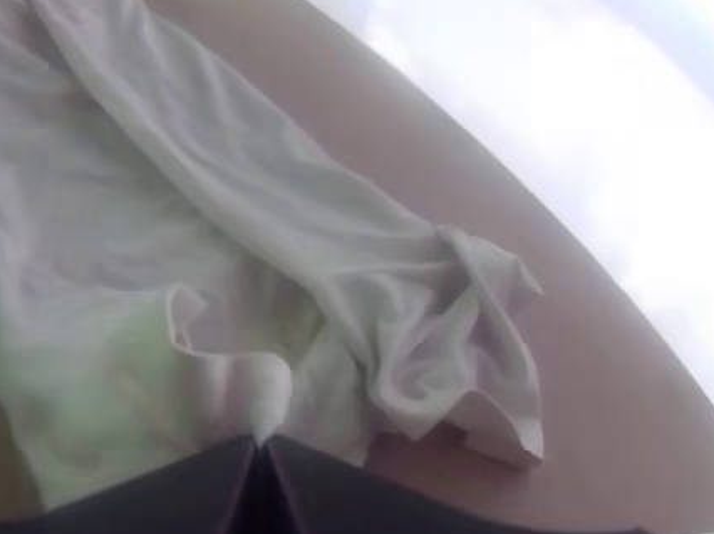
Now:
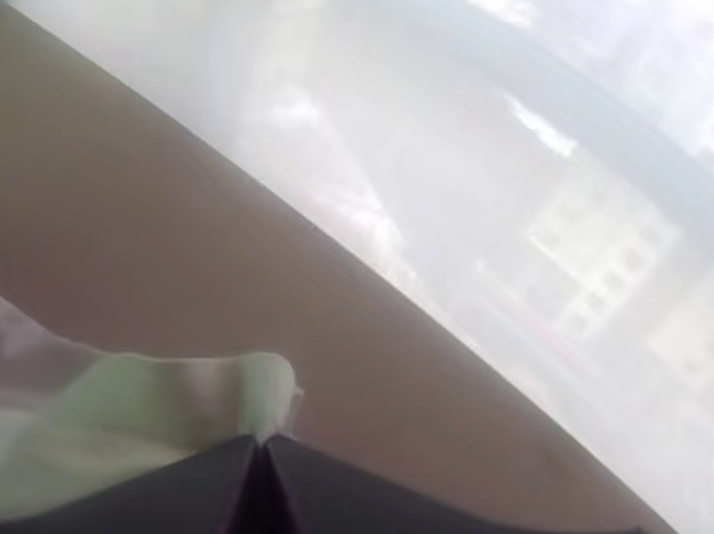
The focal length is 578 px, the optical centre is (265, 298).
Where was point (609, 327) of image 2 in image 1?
out of view
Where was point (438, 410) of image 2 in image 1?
[582, 324]
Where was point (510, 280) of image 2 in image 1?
[632, 219]
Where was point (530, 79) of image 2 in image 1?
[673, 27]
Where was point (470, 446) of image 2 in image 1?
[608, 362]
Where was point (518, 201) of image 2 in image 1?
[650, 142]
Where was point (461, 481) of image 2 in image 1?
[601, 395]
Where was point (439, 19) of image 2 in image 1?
out of view
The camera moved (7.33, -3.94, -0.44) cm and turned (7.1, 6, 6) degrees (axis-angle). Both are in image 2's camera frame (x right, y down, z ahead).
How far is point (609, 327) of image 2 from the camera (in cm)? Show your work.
Match in image 1: out of view, so can't triangulate
Depth by eye ~ 56.1 cm
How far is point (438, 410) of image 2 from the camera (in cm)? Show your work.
Match in image 1: (582, 324)
Lens distortion: too large to triangulate
Depth by eye ~ 42.2 cm
